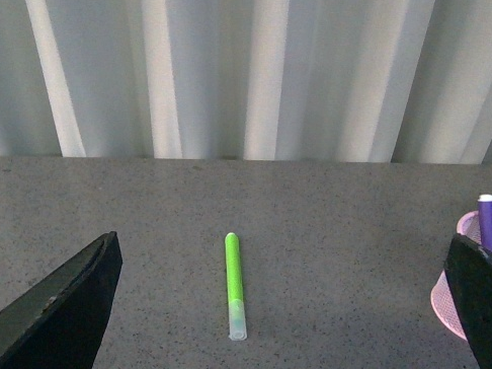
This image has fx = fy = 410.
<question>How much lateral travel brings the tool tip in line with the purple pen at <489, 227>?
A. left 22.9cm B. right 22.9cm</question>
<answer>B</answer>
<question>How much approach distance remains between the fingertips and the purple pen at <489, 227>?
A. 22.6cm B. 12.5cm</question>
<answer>A</answer>
